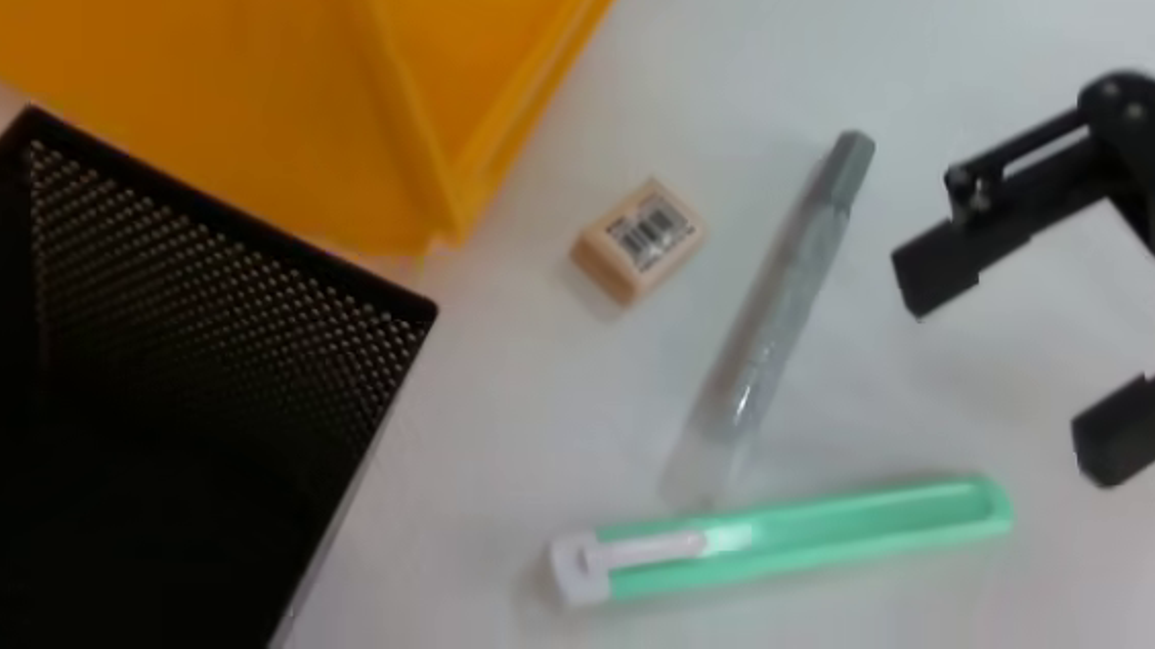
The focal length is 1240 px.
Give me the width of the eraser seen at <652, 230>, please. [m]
Maybe 0.024 m.
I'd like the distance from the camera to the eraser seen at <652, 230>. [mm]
The camera is 339 mm from the eraser seen at <652, 230>.
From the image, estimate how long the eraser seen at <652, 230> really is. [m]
around 0.034 m
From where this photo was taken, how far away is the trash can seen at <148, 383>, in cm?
The camera is 25.2 cm from the trash can seen at <148, 383>.
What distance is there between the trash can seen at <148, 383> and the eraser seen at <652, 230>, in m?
They're about 0.142 m apart.
